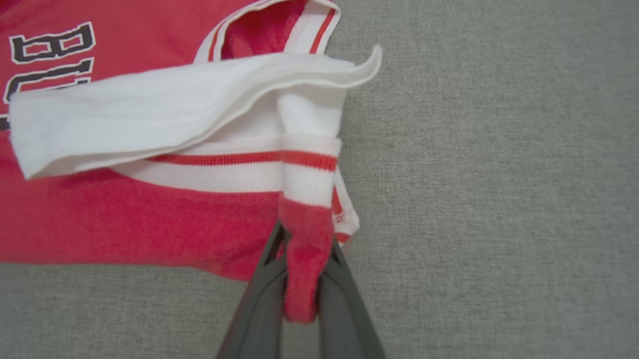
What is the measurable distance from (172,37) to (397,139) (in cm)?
13.0

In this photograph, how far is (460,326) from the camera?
11.9 cm

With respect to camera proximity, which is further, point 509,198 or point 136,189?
point 509,198

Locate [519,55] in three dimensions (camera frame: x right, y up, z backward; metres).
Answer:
(0.115, 0.071, -0.170)

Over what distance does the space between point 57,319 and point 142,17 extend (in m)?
0.157

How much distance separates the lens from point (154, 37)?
0.146m

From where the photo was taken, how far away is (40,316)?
0.111m

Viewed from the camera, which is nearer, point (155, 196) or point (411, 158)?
point (155, 196)

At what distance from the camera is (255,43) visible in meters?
0.148

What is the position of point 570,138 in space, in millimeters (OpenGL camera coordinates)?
(127, 21, -152)

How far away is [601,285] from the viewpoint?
12.8cm

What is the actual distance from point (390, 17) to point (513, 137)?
9.8 centimetres

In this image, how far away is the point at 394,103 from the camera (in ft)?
0.502

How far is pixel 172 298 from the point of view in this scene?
0.116 m

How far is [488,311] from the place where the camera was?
12.2 cm

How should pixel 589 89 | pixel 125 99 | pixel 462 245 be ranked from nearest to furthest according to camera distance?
1. pixel 125 99
2. pixel 462 245
3. pixel 589 89

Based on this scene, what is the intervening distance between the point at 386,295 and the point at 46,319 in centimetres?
14.3

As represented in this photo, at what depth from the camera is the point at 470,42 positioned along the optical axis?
17.2 centimetres

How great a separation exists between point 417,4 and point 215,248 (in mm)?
186

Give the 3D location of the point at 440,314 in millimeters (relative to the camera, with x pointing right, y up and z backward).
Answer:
(48, -54, -120)

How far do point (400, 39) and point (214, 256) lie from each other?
155mm

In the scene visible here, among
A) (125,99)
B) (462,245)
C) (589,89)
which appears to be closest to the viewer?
(125,99)
